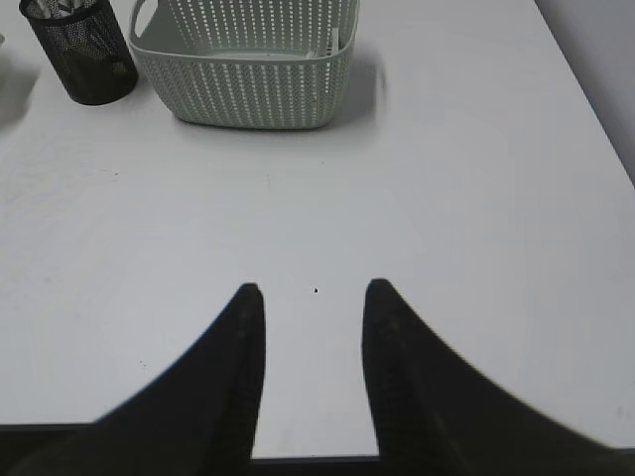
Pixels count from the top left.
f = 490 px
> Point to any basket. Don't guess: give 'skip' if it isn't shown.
248,84
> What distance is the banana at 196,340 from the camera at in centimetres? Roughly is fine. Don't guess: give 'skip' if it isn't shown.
skip
